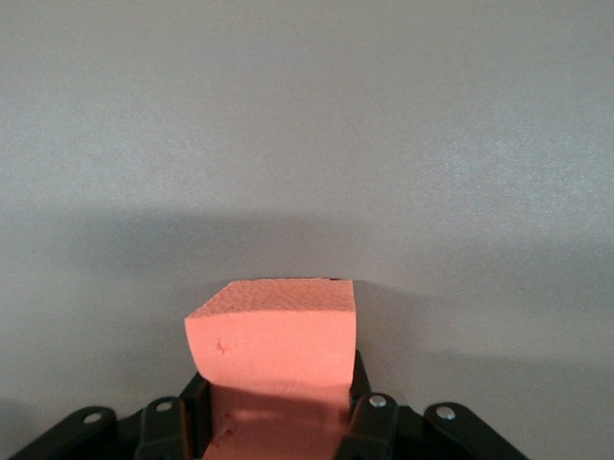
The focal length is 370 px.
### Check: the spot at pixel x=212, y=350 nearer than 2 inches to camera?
no

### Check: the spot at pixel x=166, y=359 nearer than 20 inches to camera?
yes

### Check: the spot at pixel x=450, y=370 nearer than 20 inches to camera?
yes

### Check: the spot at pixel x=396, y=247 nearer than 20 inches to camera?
yes

